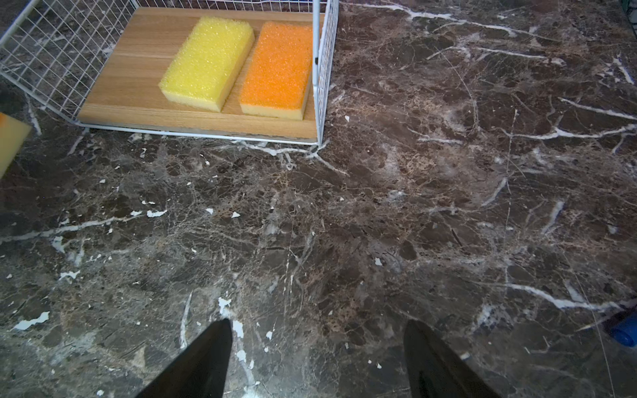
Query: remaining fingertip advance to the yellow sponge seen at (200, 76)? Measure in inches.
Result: 8.9 in
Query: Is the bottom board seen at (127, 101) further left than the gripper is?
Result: yes
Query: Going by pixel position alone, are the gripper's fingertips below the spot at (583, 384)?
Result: no
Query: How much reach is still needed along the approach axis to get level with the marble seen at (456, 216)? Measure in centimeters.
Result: 13.2 cm
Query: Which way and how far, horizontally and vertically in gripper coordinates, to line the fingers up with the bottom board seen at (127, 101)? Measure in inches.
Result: left by 8.8 in, then up by 2.8 in
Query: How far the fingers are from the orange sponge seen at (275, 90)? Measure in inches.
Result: 8.9 in
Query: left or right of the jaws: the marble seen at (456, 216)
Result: right
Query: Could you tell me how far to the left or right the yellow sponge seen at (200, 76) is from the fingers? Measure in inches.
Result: left by 5.0 in
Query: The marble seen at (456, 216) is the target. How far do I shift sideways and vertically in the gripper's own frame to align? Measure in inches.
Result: right by 5.7 in, then down by 0.9 in
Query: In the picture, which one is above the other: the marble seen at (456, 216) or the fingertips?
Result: the marble seen at (456, 216)
